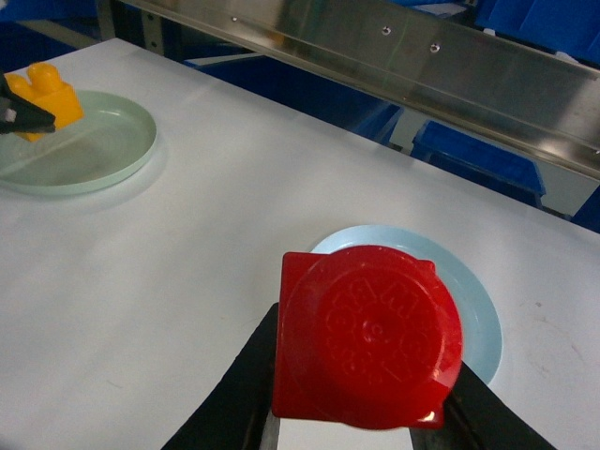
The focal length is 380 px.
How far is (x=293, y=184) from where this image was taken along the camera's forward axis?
1.457ft

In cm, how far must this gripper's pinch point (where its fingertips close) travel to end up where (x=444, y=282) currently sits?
30.8

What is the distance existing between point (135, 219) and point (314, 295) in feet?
1.131

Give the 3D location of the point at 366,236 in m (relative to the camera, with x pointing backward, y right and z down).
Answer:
(-0.388, 0.060, 0.004)

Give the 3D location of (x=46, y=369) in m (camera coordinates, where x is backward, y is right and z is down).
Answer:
(-0.262, -0.183, 0.096)

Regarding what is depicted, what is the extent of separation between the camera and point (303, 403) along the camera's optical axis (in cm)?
6.7

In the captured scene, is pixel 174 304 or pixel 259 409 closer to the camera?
pixel 259 409

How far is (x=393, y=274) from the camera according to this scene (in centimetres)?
6.7

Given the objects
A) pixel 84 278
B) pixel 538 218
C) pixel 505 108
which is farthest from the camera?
pixel 538 218

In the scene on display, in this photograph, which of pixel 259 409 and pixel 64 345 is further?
pixel 64 345

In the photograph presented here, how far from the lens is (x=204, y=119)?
19.73 inches

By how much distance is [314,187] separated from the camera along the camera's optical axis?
44.7 cm

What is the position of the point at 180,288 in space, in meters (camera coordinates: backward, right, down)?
(-0.326, -0.110, 0.048)

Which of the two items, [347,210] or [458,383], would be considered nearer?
[458,383]

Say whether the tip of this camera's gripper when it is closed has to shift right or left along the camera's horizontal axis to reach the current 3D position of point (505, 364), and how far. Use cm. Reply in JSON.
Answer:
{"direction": "right", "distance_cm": 16.4}

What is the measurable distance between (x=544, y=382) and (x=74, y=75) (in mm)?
664

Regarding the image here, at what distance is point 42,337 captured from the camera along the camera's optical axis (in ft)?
0.909

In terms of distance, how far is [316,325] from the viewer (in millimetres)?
66

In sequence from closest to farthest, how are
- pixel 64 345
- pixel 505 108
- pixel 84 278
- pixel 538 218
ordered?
pixel 64 345 → pixel 84 278 → pixel 505 108 → pixel 538 218

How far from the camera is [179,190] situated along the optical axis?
15.87 inches

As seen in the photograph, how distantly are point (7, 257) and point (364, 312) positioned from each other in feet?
1.199

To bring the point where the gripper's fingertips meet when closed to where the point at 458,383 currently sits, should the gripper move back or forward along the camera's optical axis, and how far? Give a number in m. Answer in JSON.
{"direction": "back", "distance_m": 0.034}

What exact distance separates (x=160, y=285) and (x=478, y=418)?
30.4 cm

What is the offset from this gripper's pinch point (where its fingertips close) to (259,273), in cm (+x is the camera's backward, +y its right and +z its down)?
(-24.8, -5.4, 1.4)

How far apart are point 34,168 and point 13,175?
1.9cm

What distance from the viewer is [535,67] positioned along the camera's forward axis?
0.378m
